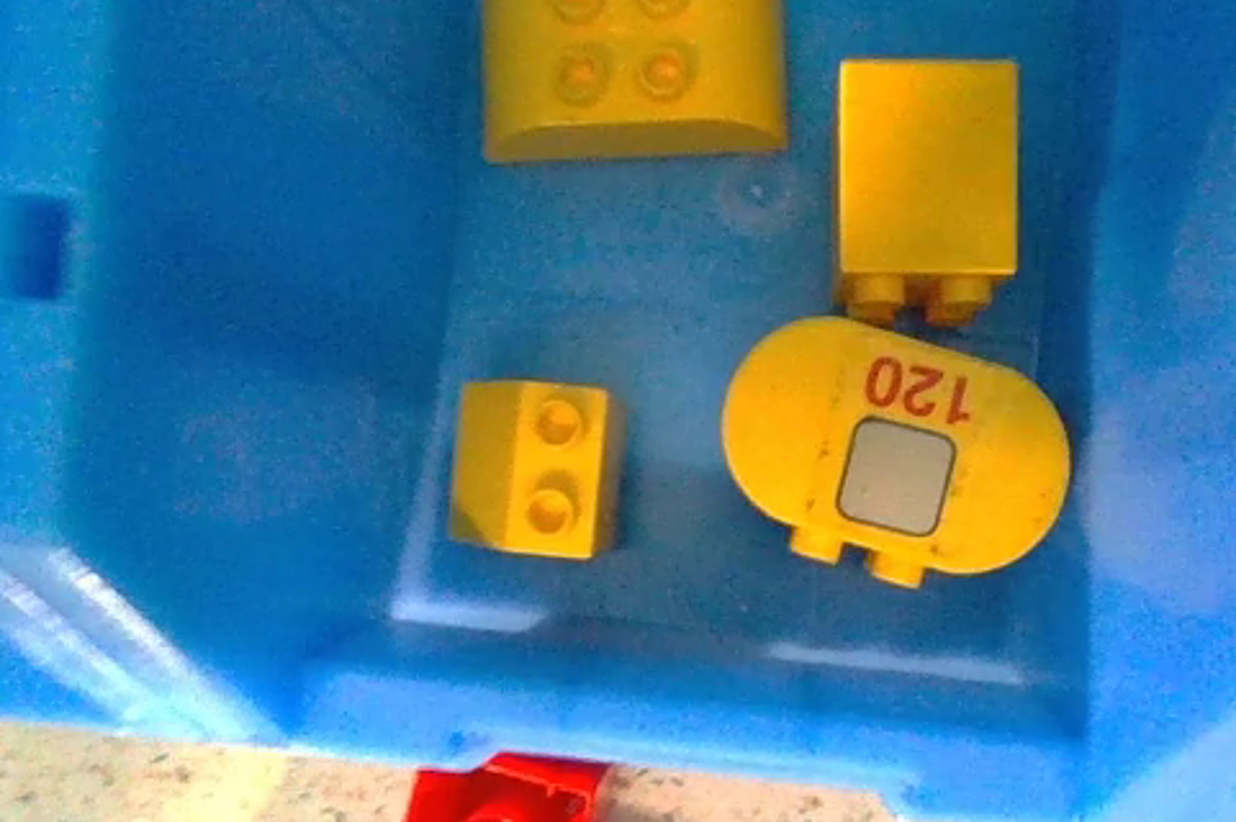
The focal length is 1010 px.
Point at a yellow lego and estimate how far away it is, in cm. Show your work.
Pixel: (610, 55)
Endpoints: (485, 64), (783, 51)
Apparent span = √((783 − 485)² + (64 − 51)²) = 298 px
True span ≈ 5.9 cm
Depth = focal length × true span ÷ apparent span = 1010 × 5.9 ÷ 298 = 20.0 cm
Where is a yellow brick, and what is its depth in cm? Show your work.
Pixel: (540, 445)
Endpoints: (529, 553), (546, 385)
Apparent span = √((546 − 529)² + (553 − 385)²) = 169 px
True span ≈ 3.1 cm
Depth = focal length × true span ÷ apparent span = 1010 × 3.1 ÷ 169 = 18.5 cm
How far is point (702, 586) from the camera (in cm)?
21.3
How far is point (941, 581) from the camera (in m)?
0.211
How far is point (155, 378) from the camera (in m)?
0.120
